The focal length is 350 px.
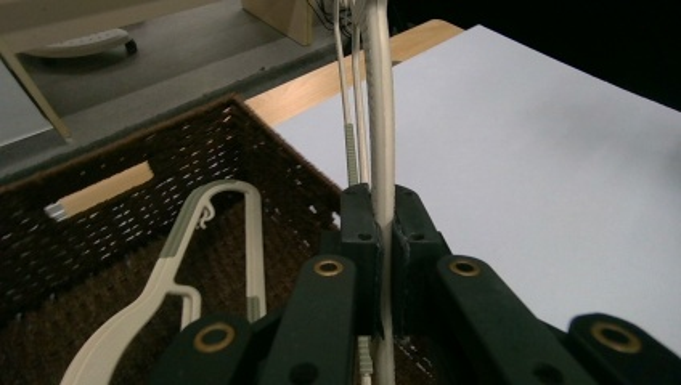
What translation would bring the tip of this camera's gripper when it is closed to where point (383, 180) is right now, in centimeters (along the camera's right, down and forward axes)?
(0.1, -1.1, -2.4)

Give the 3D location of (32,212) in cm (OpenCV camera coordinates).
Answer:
(-22.7, 1.5, 25.5)

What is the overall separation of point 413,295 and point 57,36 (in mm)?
1435

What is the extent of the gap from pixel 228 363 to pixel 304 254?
0.297 meters

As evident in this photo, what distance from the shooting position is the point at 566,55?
102.4 cm

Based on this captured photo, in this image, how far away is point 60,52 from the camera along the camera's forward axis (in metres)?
1.440

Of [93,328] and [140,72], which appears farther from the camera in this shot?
[140,72]

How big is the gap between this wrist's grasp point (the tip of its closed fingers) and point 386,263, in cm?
2.6

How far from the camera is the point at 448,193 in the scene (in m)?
0.425

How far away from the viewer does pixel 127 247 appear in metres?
0.331

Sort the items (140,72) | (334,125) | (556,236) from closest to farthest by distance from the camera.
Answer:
(556,236)
(334,125)
(140,72)

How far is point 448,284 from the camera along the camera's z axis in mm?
68

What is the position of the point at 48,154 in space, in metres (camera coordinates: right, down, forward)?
(-1.010, -0.131, 1.196)

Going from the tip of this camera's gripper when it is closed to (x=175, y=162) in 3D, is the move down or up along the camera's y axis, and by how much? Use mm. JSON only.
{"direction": "up", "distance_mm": 35}

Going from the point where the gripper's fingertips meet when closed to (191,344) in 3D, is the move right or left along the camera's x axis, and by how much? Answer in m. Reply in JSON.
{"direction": "left", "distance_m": 0.034}

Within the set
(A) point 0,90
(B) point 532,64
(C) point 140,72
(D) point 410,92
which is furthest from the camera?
(C) point 140,72

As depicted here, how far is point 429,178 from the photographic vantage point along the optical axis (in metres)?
0.438

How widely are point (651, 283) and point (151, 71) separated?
178.9 centimetres

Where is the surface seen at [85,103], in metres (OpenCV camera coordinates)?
(-1.017, -0.356, 1.378)

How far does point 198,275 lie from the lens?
324 mm

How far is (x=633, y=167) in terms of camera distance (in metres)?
0.480

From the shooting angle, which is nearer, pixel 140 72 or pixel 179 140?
pixel 179 140

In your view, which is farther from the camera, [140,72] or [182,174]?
[140,72]

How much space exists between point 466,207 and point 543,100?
0.986 ft

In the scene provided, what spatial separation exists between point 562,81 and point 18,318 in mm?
802

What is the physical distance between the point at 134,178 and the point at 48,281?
14.8 centimetres

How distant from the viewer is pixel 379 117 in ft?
0.285
